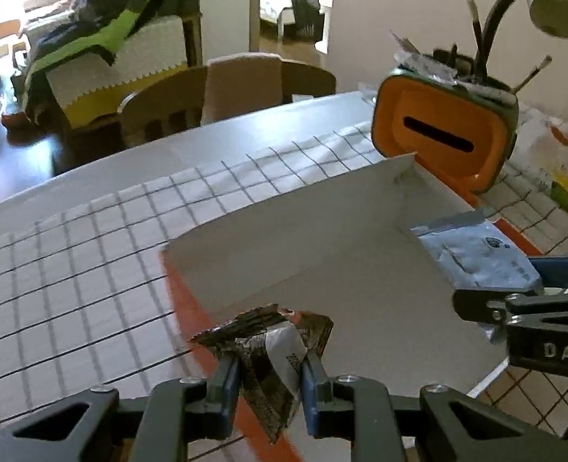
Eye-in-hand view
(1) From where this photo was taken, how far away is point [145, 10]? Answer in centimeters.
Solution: Roughly 161.9 cm from the viewpoint.
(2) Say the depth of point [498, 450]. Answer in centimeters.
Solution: Point [498, 450] sits about 6.0 cm away.
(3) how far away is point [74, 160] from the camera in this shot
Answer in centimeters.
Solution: I'd say 187.8 cm.
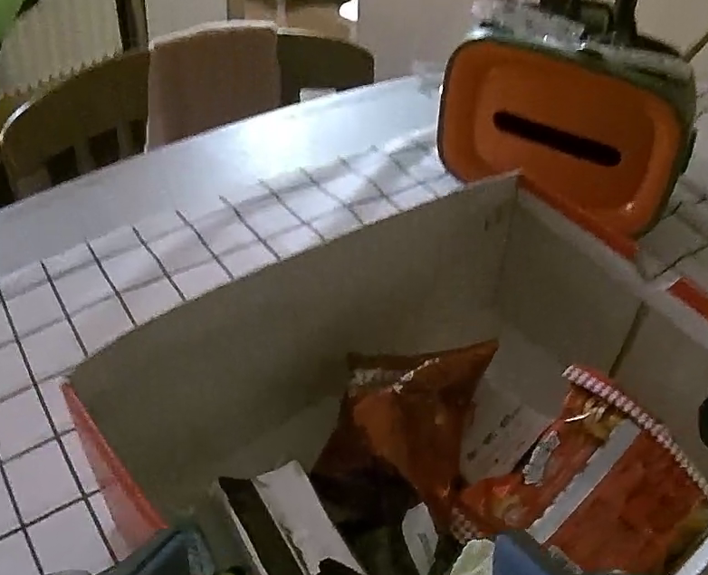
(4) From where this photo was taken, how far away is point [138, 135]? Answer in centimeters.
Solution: Roughly 77.5 cm from the viewpoint.
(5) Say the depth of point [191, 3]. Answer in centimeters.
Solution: Point [191, 3] sits about 204.8 cm away.
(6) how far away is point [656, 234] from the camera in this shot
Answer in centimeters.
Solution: I'd say 54.9 cm.
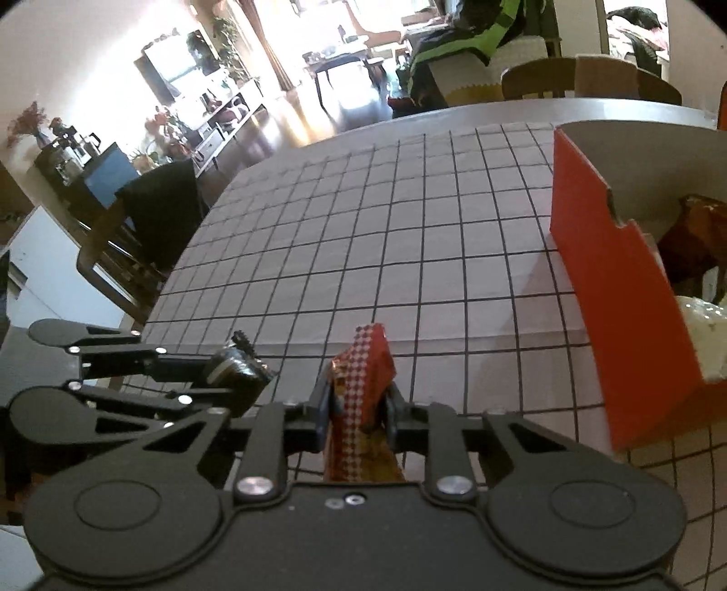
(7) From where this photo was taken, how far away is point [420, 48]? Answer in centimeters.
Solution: Roughly 137.0 cm from the viewpoint.
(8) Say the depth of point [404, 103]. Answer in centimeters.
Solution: Point [404, 103] sits about 214.5 cm away.
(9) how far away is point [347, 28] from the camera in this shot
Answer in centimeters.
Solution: I'd say 314.9 cm.
